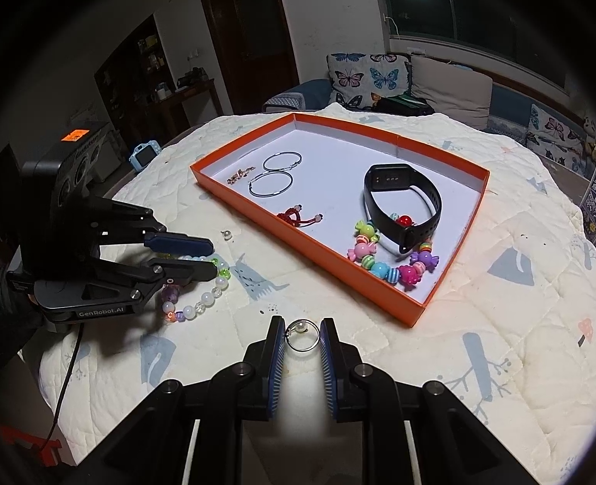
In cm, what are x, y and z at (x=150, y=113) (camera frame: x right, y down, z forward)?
(-148.0, -133.5, 178.9)

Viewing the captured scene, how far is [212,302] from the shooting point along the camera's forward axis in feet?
0.535

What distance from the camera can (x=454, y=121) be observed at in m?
0.322

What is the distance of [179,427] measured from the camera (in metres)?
0.050

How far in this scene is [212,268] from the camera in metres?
0.175

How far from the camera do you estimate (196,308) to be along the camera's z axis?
0.160 m

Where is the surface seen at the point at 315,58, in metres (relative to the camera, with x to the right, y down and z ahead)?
(0.144, -1.588, 1.592)

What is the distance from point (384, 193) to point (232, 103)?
267.3 centimetres

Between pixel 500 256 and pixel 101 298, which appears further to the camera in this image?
pixel 500 256

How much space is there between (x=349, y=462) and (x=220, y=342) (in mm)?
108

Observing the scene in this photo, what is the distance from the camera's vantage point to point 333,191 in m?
0.230

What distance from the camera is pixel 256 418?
61 mm

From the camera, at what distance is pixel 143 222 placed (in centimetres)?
17.6

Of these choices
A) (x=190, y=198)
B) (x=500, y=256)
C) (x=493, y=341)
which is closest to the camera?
(x=493, y=341)

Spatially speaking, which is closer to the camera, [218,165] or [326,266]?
[326,266]

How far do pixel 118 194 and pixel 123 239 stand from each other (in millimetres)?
324

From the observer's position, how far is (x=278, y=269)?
177 mm

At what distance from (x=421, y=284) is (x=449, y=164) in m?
0.157

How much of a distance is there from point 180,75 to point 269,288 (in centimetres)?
313.2

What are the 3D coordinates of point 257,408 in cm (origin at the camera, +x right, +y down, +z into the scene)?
(-1.3, 5.3, 6.2)

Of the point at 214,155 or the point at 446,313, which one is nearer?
the point at 446,313

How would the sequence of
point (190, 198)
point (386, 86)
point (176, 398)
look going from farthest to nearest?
1. point (386, 86)
2. point (190, 198)
3. point (176, 398)

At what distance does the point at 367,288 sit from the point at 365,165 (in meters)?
0.170
